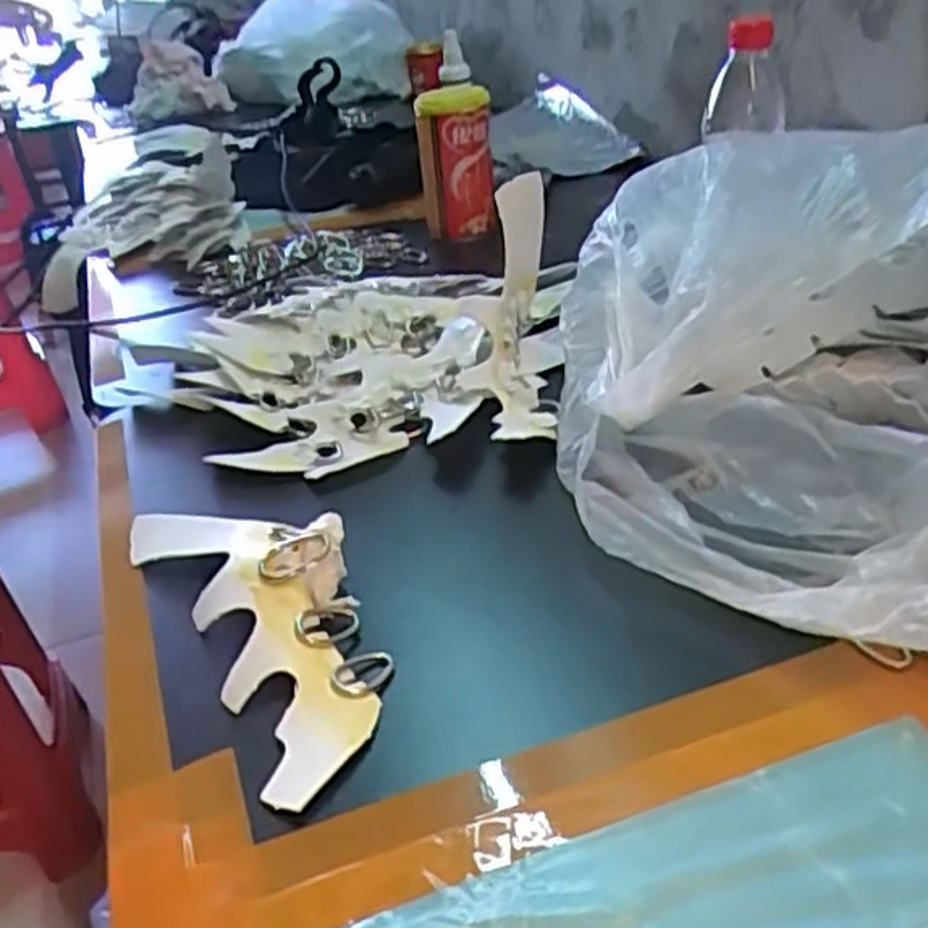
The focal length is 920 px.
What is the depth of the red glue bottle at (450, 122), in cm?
84.4
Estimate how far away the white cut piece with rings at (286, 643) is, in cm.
41.8
